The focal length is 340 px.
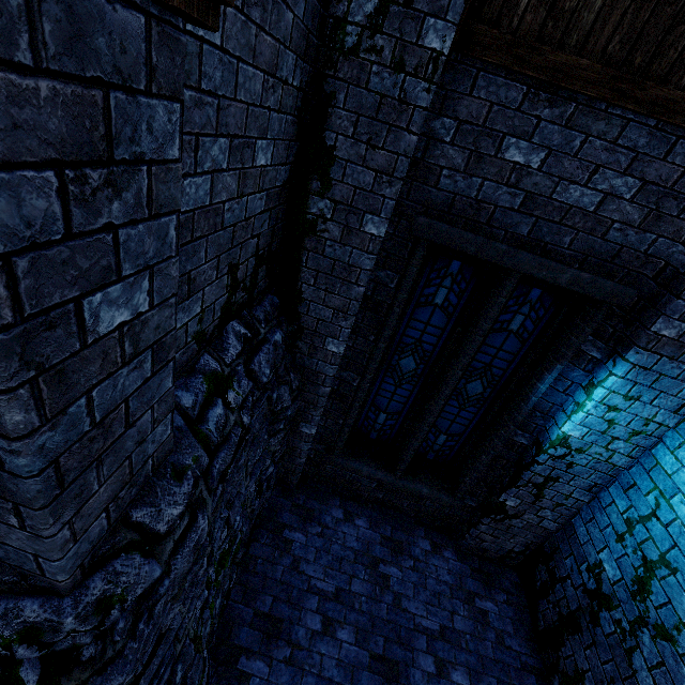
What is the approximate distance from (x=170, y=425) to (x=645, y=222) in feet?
14.3

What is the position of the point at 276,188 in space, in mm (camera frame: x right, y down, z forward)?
(-612, -1428, 3184)

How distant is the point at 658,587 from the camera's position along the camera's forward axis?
357 centimetres

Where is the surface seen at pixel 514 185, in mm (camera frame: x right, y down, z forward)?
(1642, -1499, 3273)

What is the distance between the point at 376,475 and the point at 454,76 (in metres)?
5.04

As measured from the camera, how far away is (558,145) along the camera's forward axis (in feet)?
10.0

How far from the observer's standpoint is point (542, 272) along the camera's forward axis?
11.4ft

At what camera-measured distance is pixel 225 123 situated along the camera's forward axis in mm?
1998

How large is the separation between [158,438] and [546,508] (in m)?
5.22

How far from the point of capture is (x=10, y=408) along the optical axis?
95cm

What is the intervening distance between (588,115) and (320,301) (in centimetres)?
295

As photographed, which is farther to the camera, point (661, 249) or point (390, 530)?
point (390, 530)

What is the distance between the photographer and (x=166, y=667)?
2453mm

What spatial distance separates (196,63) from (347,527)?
18.9 feet

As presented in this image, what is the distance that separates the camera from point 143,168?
3.63 ft

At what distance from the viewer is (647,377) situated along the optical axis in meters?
3.65

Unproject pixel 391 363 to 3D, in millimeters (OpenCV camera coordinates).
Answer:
(698, 299, 4910)

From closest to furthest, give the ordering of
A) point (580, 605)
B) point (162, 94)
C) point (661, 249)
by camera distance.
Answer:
point (162, 94)
point (661, 249)
point (580, 605)

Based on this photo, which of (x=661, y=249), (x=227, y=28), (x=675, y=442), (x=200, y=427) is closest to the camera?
(x=227, y=28)

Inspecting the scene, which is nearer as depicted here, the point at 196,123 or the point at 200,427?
the point at 196,123

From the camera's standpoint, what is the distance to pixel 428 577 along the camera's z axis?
5.14 meters

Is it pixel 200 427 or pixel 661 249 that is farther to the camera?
pixel 661 249

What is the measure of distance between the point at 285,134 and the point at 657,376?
444 cm
